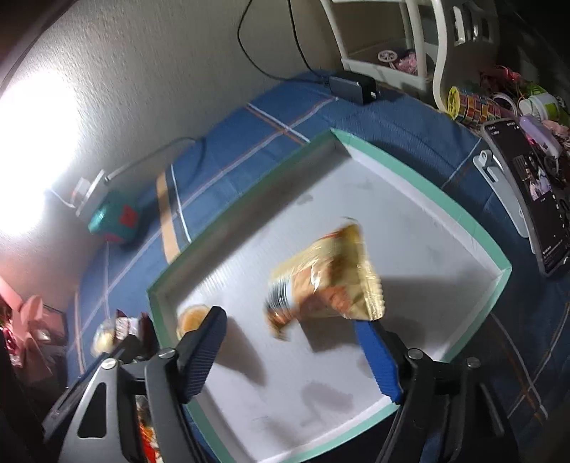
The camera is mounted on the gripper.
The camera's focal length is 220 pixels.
Could you figure out which of the spot at x=130, y=230 and the spot at x=317, y=304 is farther away?
The spot at x=130, y=230.
Give the depth of the spot at x=292, y=299 relative to the camera. Answer in meters.
0.126 m.
How far is the spot at x=476, y=251 located from the spot at x=375, y=164? Answer in meters.
0.131 m.
What's the z-distance of the spot at x=221, y=260 from the camera? Answer in meters.
0.231 m.
Is the spot at x=375, y=164 nearer than 0.15 m to the camera or not?
No.
Straight-line distance, the spot at x=221, y=260 to the spot at x=177, y=211? Answer in meters.
0.139 m.
Compared to the spot at x=476, y=251, how much farther from the lens is the spot at x=177, y=211? Answer in meters.
0.163 m.
